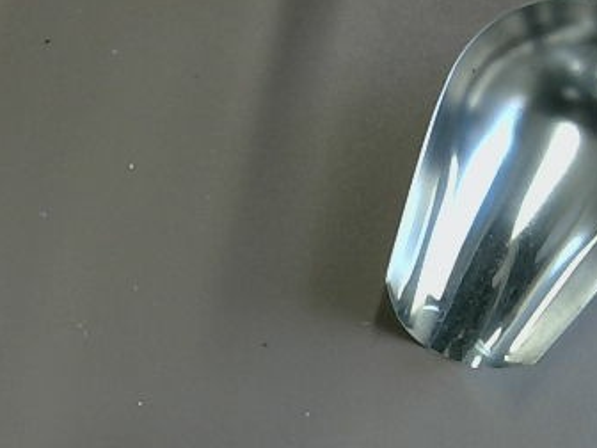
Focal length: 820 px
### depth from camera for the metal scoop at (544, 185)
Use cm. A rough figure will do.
The metal scoop at (544, 185) sits about 33 centimetres away.

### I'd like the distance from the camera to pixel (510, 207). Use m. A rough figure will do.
0.33 metres from the camera.

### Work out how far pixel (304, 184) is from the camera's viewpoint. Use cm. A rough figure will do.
Somewhere near 35 centimetres.

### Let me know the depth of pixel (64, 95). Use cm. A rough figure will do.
Maybe 37 centimetres.

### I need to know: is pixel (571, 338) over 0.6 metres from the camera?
no

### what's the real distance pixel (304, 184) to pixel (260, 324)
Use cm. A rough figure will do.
~6 centimetres

